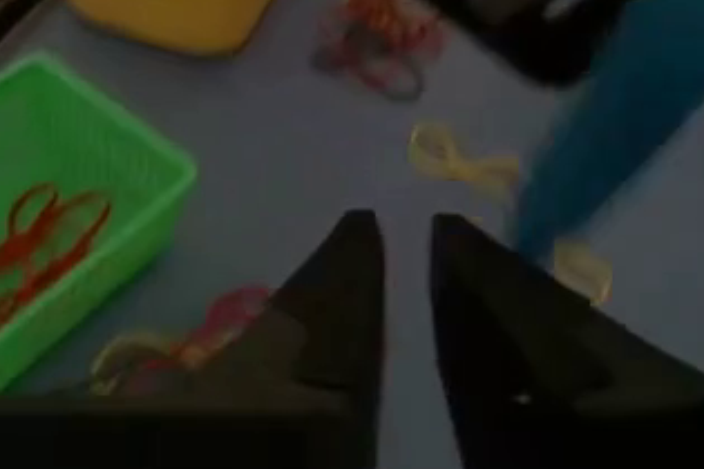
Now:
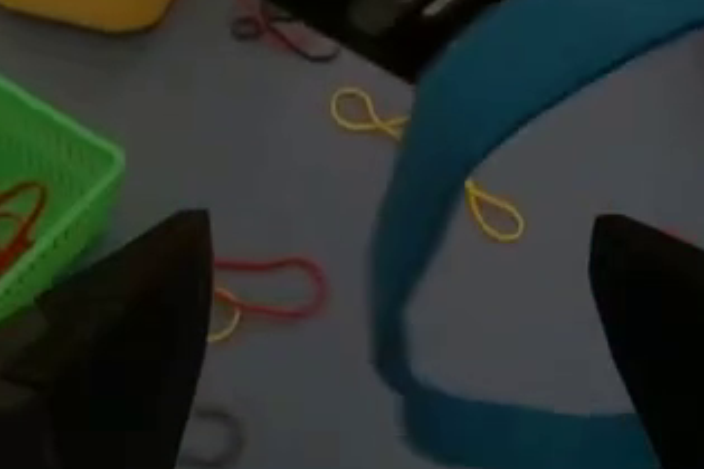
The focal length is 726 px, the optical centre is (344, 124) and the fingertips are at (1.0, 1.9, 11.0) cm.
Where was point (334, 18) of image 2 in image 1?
[451, 6]
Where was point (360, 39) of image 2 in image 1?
[481, 28]
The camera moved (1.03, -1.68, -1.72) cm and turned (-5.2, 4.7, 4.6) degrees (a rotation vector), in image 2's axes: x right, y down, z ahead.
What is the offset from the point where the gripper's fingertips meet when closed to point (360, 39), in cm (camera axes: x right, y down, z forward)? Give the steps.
In image 1: (481, 28)
Lens distortion: small
Without the rotation = (481, 28) rotated by (5.2, -4.7, -4.6) degrees = (411, -47)
Disparity in y = -47 - 39 = -86 px
Pixels from centre = -47 - 124 = -171 px
Depth = (focal length * move down - pixels from centre * move ahead) / disparity = (726 * (-1.68) - (-171) * (-1.72)) / (-86) = (-1219.68 - 294.12) / (-86) = -1513.8 / (-86) = 17.6 cm
Right of the camera = (x - centre x) * depth / focal length = (360 - 344) * 17.6 / 726 = 0.4 cm
Down from the camera = (y - centre y) * depth / focal length = (39 - 124) * 17.6 / 726 = -2.1 cm
From the fingertips = (right, down, depth) - fingertips = (0.4, -2.1, 17.6) - (1.0, 1.9, 11.0) = (-0.6, -4.0, 6.6) cm
If I closed now, would that point be between the fingertips? no
